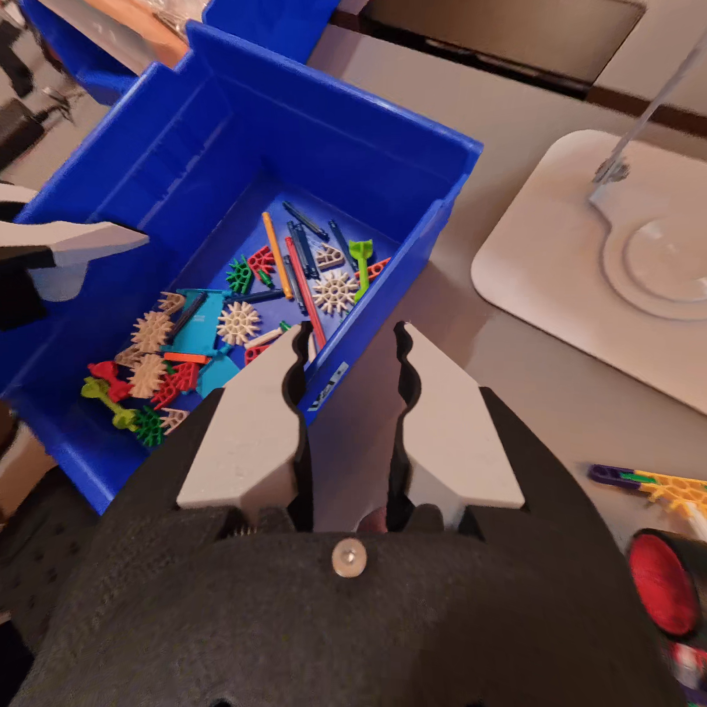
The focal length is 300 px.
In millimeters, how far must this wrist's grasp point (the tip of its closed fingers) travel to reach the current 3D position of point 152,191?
200

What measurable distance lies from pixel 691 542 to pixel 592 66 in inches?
14.14

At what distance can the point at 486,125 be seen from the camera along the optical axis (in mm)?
262

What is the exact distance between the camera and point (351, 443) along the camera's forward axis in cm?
22.0

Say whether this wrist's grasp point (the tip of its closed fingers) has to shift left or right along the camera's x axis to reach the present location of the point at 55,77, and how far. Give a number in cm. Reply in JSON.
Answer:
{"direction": "left", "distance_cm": 40.7}

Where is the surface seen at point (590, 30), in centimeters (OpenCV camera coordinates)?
(21.1, -28.9, 26.5)

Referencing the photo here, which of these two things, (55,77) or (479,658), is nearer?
(479,658)

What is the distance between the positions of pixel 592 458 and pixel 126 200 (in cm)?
36.4

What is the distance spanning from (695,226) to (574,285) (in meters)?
0.082

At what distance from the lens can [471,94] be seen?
272 mm

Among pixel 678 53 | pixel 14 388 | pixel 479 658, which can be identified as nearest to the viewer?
pixel 479 658

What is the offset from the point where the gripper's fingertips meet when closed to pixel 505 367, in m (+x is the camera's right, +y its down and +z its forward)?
(0.108, 0.025, 0.060)

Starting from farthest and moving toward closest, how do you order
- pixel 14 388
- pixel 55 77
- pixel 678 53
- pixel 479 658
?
pixel 55 77, pixel 678 53, pixel 14 388, pixel 479 658

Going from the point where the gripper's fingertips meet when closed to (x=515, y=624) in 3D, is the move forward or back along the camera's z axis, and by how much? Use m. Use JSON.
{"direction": "back", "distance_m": 0.110}

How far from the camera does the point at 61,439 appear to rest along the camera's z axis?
0.640 feet

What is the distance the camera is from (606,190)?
22.1 cm

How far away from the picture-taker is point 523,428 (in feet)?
0.259

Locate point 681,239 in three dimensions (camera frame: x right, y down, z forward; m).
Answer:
(0.221, -0.077, 0.200)

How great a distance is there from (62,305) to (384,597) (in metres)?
0.283

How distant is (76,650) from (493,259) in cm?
26.5

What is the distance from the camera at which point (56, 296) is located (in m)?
0.206

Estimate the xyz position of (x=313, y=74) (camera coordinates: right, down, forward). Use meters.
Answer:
(-0.022, -0.158, 0.167)

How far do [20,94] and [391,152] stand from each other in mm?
580

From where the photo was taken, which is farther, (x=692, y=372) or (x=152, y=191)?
(x=152, y=191)

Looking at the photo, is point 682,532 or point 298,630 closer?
point 298,630

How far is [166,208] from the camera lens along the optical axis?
0.783 feet

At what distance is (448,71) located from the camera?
0.283 meters
